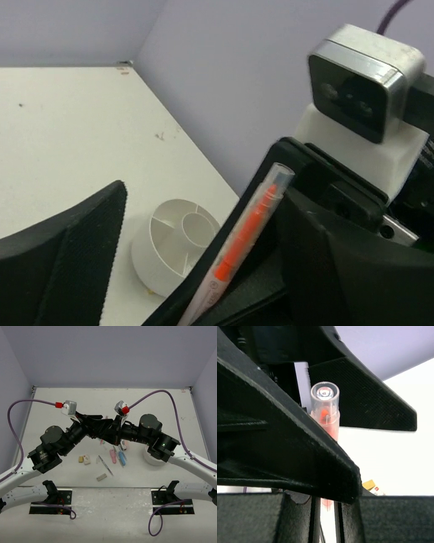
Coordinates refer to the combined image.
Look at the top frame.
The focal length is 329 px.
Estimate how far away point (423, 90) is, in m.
0.120
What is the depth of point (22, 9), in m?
0.639
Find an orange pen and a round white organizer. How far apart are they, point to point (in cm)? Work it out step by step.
Orange pen: at (243, 241), depth ≈ 13.7 cm
Round white organizer: at (150, 262), depth ≈ 48.9 cm
Offset across the image ≈ 16.8 cm
Depth offset = 48.9 - 13.7 = 35.2 cm
Distance = √(offset across the image² + depth offset²) = √(16.8² + 35.2²) = 39.0 cm
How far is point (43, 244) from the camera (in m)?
0.082
